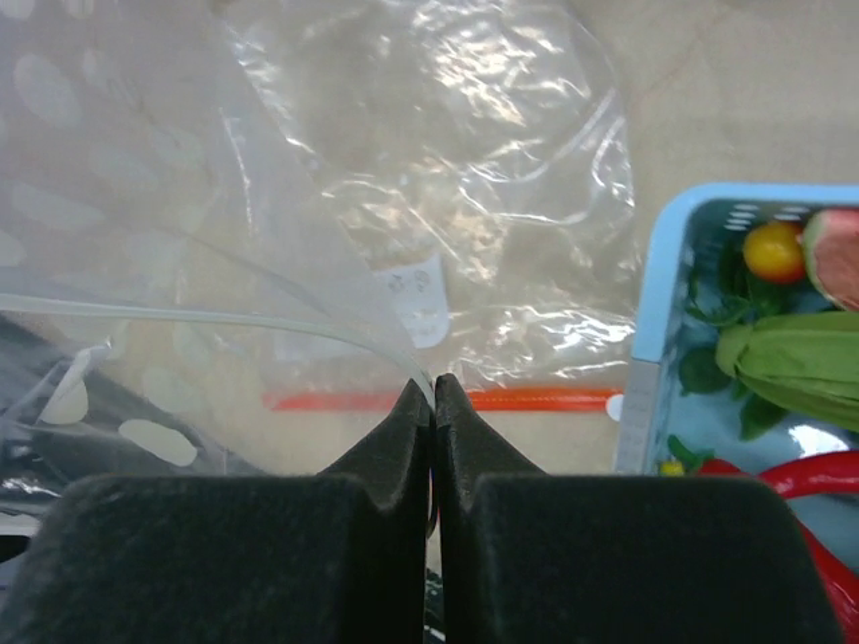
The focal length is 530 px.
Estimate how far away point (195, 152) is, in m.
0.38
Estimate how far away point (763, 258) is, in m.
0.20
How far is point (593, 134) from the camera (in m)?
0.28
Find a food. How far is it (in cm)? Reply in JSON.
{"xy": [830, 238], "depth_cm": 17.3}
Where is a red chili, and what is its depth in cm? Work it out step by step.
Pixel: (824, 472)
Edges: (808, 458), (811, 494)
Span in pixels = √((811 − 808)² + (494 − 458)²) = 36 px
Physical span ≈ 1.4 cm
Depth = focal length × physical span ÷ span in pixels = 530 × 1.4 ÷ 36 = 20.6 cm
